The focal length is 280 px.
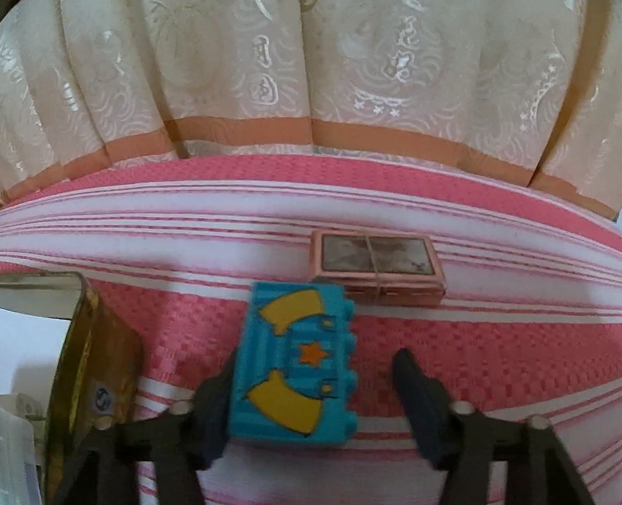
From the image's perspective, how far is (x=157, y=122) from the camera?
242 mm

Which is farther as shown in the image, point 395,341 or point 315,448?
point 395,341

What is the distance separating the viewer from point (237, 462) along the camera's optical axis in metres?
0.091

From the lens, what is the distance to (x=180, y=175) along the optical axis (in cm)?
25.3

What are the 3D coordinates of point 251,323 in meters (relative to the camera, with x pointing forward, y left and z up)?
(0.105, 0.024, -0.028)

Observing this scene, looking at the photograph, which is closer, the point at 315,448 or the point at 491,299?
the point at 315,448

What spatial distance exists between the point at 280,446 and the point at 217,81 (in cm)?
29.2

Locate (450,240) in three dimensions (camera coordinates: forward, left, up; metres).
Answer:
(0.202, -0.111, 0.012)

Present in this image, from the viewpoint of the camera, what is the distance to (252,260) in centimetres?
17.5

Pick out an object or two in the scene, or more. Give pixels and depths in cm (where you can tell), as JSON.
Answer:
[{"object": "cream curtain", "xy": [329, 65], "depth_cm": 21.1}, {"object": "gold tin", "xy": [89, 381]}, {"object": "teal toy block", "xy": [295, 362], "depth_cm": 9.5}, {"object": "flat pink box", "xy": [377, 263], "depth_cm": 15.4}, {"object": "pink-and-white striped cloth", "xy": [510, 344], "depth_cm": 13.6}]

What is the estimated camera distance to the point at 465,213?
23.2 cm

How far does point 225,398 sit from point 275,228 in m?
0.133

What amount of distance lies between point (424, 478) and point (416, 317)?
0.091 m

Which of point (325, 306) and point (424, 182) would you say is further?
point (424, 182)

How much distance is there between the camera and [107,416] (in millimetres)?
78

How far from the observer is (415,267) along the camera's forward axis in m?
0.153

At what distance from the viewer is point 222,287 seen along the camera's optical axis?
0.159 metres

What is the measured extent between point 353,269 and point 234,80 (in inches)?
8.30
